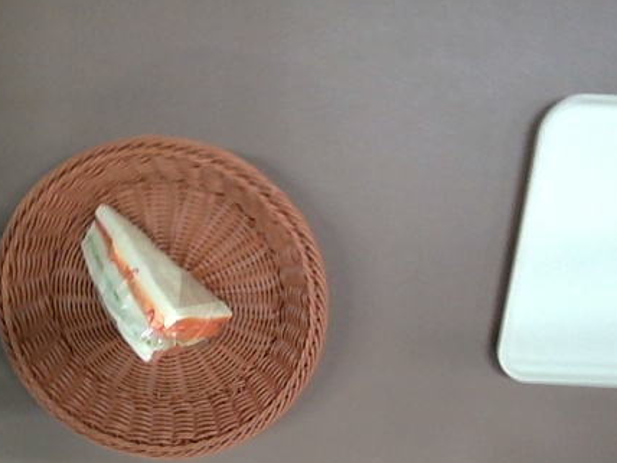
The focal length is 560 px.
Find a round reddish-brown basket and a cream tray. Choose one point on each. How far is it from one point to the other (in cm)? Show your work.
Round reddish-brown basket: at (255, 368), depth ≈ 54.3 cm
Cream tray: at (616, 238), depth ≈ 51.0 cm
Gap across the image ≈ 35.2 cm
Depth gap = 54.3 - 51.0 = 3.3 cm
Total distance = √(gap across the image² + depth gap²) = √(35.2² + 3.3²) = 35.4 cm
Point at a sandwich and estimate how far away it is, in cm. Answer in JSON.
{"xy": [150, 289], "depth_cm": 43.1}
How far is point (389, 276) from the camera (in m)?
0.527
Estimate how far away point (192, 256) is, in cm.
51.2
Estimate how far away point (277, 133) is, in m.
0.491
